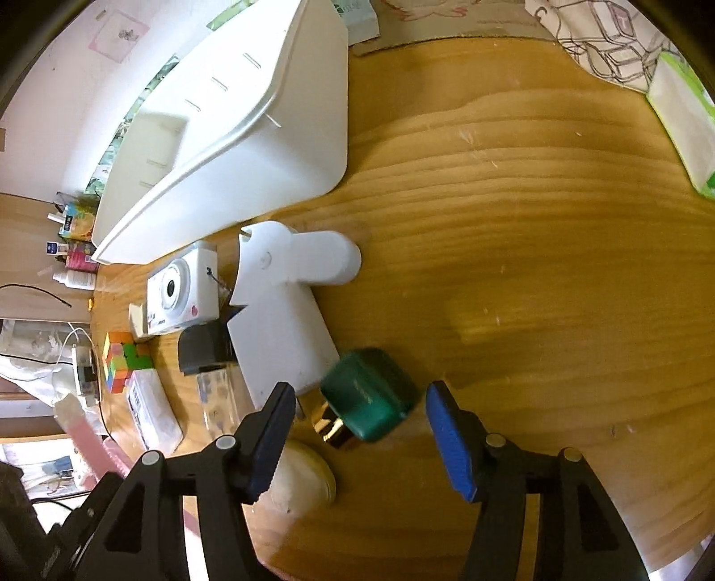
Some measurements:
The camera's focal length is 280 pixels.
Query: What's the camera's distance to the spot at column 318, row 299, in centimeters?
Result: That's 16.2 cm.
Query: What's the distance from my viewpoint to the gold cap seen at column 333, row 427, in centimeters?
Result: I'd estimate 13.1 cm.
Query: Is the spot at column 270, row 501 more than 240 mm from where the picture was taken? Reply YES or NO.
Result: NO
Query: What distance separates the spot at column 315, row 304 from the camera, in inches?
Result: 5.9 in, roughly.
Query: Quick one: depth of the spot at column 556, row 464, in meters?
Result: 0.061 m or so.
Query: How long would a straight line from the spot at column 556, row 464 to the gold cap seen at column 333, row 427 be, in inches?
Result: That's roughly 4.1 in.
